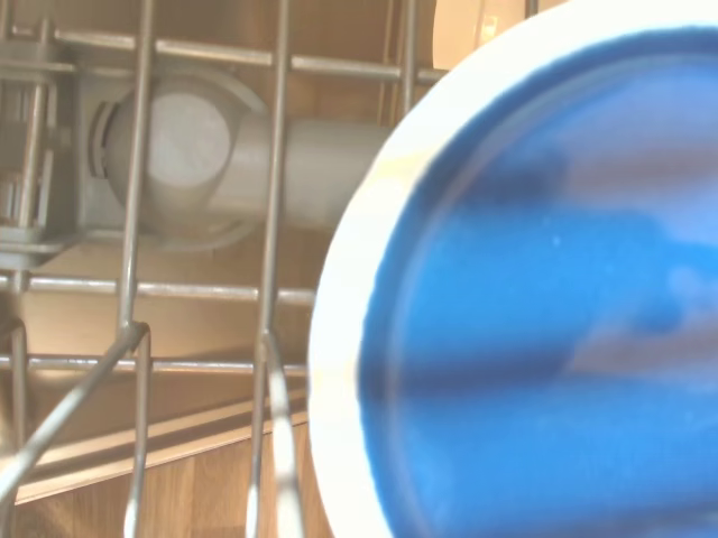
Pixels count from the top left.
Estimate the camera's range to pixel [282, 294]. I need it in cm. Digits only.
16.6
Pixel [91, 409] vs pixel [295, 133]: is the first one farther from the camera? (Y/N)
Y
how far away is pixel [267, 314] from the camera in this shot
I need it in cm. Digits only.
16.3
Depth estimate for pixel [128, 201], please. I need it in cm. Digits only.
15.9
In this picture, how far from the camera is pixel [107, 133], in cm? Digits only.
17.4
